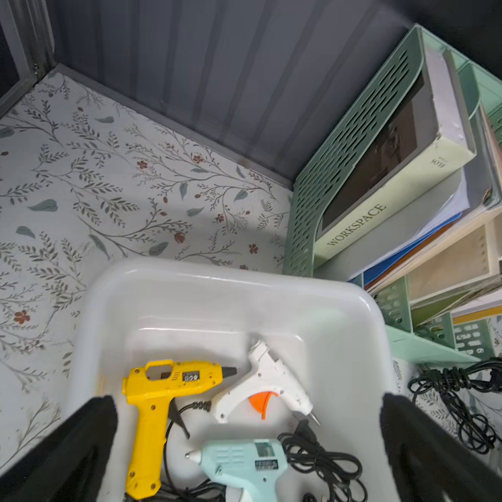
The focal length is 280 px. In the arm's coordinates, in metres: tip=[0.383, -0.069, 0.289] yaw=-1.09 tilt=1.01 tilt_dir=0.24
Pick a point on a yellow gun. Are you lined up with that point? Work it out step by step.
Yellow gun: at (192, 377)
Where the gripper would land if lowered vertically: (160, 413)
Gap right in the image ~ 0.030 m
Gap up in the image ~ 0.033 m
Image right, in the arm's axes = (cos(yaw), sin(yaw)) = (cos(-1.09), sin(-1.09)) = (0.462, -0.887)
Image up, in the arm's axes = (-sin(yaw), cos(yaw)) = (0.887, 0.462)
Move = gap right * image right + gap up * image up = 0.030 * (0.462, -0.887) + 0.033 * (0.887, 0.462) = (0.043, -0.011) m
Target = tip + move = (0.383, -0.069) + (0.043, -0.011) = (0.426, -0.080) m
Distance to move = sqrt(0.043**2 + (-0.011)**2) = 0.044 m
Lined up (within 0.02 m)? 0.044 >= 0.02, so no
